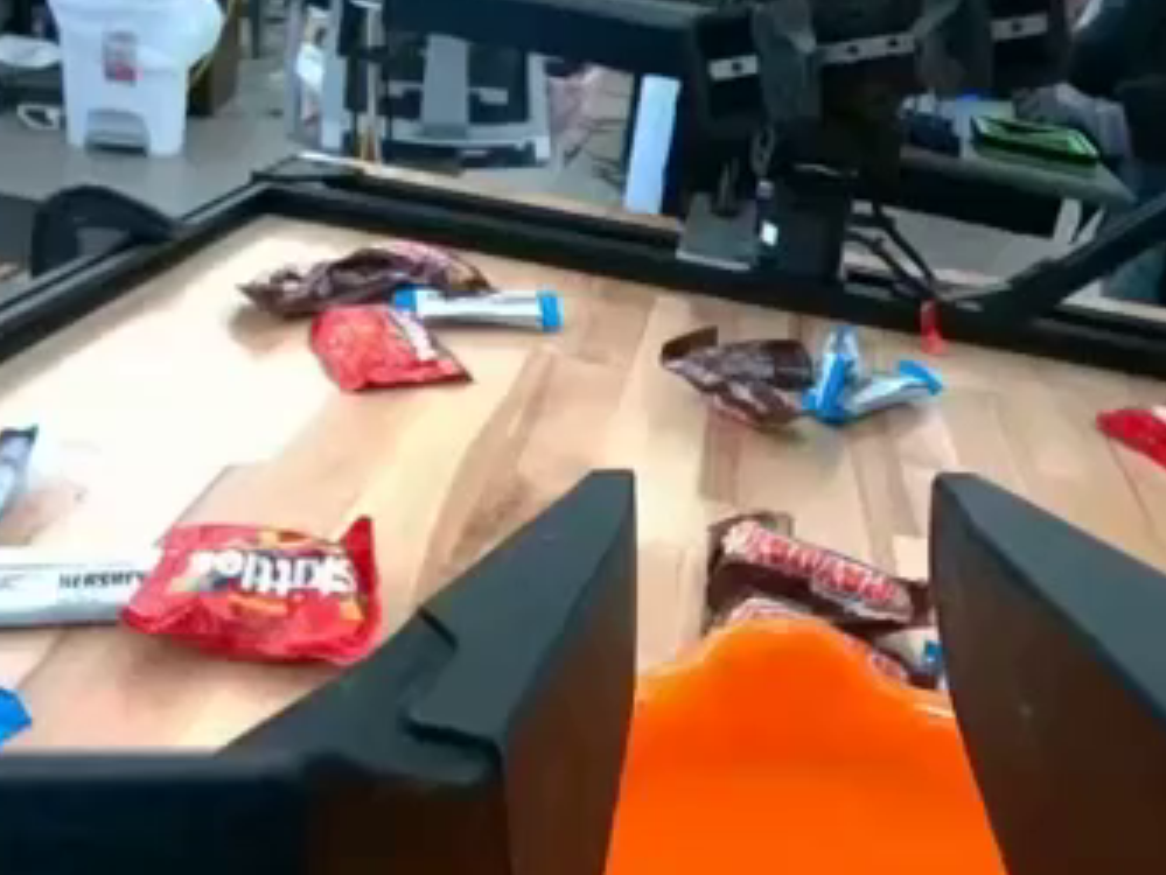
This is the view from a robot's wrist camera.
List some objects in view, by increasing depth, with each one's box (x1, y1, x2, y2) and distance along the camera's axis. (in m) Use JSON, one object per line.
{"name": "red candy bag", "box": [123, 518, 378, 665], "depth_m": 0.359}
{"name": "brown candy wrapper", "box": [707, 514, 931, 637], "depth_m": 0.418}
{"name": "red candy bag", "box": [312, 304, 469, 392], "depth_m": 0.562}
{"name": "blue white candy wrapper", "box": [802, 326, 865, 424], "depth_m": 0.602}
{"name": "brown candy wrapper", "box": [662, 326, 816, 430], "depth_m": 0.618}
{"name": "blue white candy wrapper", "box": [840, 360, 942, 420], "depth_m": 0.635}
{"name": "brown candy wrapper", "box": [242, 242, 490, 318], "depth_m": 0.646}
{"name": "blue white candy wrapper", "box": [392, 287, 564, 332], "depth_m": 0.647}

